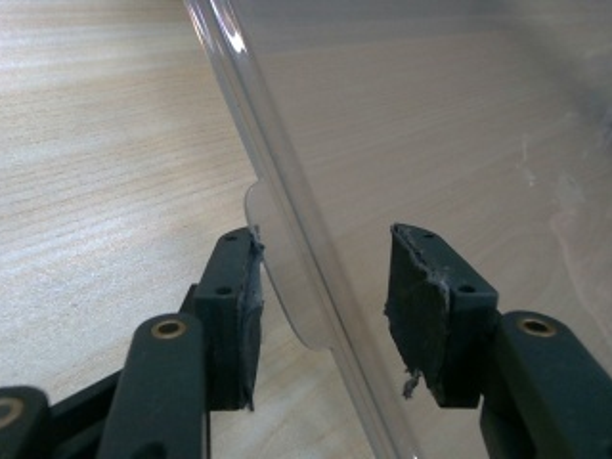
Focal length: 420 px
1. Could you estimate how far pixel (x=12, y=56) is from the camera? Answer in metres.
0.121 m, roughly.
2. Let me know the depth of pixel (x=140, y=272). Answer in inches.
It's about 4.4 in away.
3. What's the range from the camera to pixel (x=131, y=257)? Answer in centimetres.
It's roughly 11.2 cm from the lens.
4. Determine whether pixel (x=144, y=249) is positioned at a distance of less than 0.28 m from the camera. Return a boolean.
True
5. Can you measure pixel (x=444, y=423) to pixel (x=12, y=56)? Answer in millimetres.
That's roughly 164 mm.
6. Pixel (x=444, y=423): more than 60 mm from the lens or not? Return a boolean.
True
